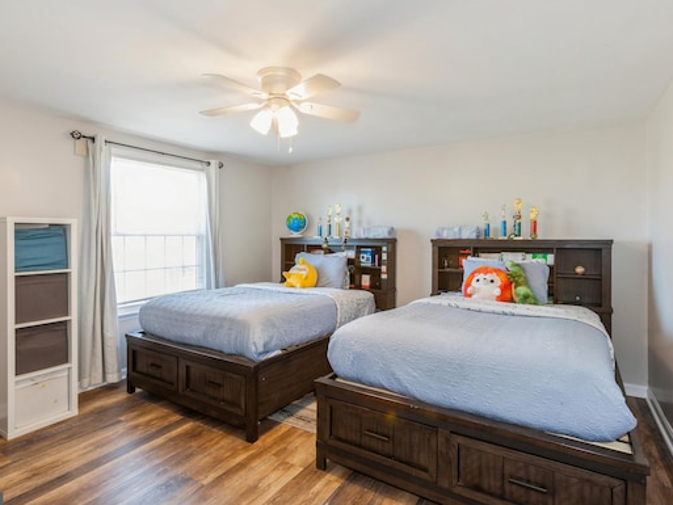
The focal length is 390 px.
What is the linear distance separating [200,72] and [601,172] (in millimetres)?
3453

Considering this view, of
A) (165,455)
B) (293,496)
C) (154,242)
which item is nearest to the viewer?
(293,496)

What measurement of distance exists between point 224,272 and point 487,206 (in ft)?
10.3

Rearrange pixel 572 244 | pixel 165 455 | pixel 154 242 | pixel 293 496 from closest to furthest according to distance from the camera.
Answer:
pixel 293 496
pixel 165 455
pixel 572 244
pixel 154 242

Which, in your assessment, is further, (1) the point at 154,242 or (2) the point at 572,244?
(1) the point at 154,242

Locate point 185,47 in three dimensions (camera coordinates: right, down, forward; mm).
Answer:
(-810, -1101, 2028)

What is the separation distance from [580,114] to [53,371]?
4.63 meters

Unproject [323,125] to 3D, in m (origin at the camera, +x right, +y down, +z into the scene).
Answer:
(-0.12, -1.17, 3.49)

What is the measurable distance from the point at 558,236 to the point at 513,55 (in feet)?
6.95

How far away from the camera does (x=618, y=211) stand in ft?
11.3

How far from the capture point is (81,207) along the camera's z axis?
3.42 m

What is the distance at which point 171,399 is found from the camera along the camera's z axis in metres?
3.10

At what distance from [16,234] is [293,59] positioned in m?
2.34

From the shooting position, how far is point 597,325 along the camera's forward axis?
254cm

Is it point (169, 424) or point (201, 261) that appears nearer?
point (169, 424)

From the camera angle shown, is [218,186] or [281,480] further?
[218,186]

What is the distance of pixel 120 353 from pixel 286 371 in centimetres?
189

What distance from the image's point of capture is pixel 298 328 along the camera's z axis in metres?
3.08

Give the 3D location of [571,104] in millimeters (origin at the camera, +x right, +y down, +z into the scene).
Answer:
(1791, -1134, 2930)

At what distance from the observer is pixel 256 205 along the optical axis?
5213 mm

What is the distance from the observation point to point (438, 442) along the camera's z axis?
1.93m

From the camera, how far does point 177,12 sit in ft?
5.61

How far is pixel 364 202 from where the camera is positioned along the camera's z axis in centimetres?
473
